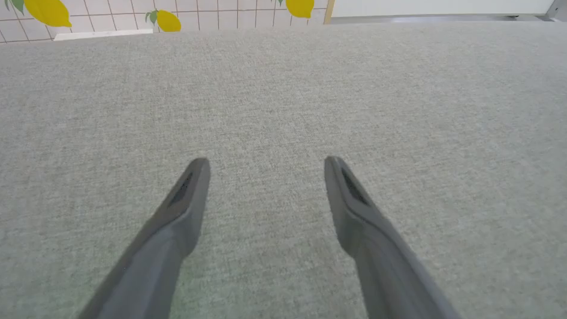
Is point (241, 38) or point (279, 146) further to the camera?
point (241, 38)

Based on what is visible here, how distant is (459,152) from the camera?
0.173 meters

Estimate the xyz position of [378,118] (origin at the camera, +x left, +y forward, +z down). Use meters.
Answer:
(-0.057, 0.186, -0.025)

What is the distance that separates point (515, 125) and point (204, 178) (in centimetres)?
20.1

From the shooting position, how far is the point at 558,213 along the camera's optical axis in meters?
0.152

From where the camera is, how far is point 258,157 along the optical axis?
6.01 inches

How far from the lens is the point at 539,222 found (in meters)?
0.147

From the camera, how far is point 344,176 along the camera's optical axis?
110 millimetres

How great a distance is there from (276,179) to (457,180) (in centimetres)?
9.2

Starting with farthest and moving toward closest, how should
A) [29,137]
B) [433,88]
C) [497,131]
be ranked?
[433,88] → [497,131] → [29,137]

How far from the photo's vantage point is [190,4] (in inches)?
26.63

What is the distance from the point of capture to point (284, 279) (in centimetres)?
11.4

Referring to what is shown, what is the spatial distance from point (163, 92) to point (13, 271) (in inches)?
4.78

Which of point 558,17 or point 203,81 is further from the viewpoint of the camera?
point 558,17

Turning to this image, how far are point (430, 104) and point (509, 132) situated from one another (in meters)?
0.048

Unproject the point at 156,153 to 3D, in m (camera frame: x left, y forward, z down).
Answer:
(0.065, 0.147, -0.003)

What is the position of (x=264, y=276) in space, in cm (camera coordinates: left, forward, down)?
(0.8, 11.3, 4.4)

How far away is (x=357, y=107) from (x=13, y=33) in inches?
31.97

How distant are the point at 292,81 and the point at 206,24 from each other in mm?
628

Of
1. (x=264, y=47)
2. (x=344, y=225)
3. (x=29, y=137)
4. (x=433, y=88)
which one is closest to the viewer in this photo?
(x=344, y=225)

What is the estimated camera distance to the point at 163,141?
15.3 centimetres

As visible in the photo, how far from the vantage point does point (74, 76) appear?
0.187 metres

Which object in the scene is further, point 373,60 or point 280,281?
point 373,60
